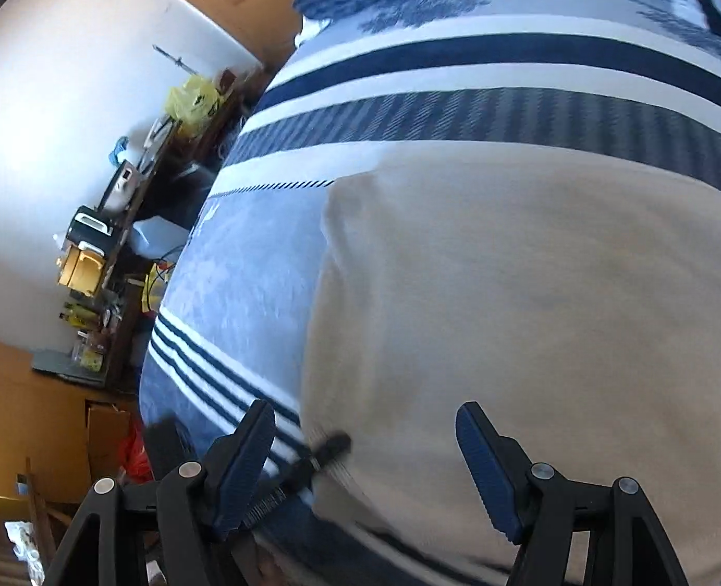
**i need the depth for point (289, 145)
Report lengths in mm.**
477 millimeters

**Find the distance between point (356, 455) and the camera. Report lengths in mm.**
236 millimeters

**Depth reading at the cluttered shelf? Report lengths in mm.**
971 millimeters

